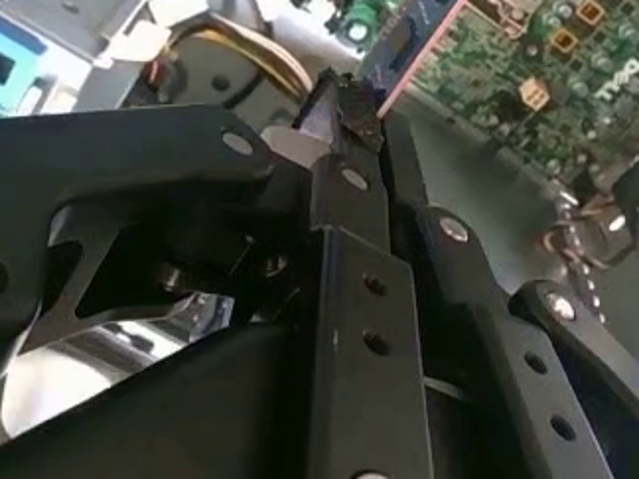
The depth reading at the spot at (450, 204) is 35 cm.
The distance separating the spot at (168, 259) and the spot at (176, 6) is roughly 27 cm.
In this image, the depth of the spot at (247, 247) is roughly 11 cm.
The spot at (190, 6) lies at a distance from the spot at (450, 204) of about 15 cm.
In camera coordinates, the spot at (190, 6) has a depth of 36 cm.
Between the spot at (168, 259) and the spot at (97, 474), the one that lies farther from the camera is the spot at (168, 259).
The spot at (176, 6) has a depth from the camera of 35 cm.
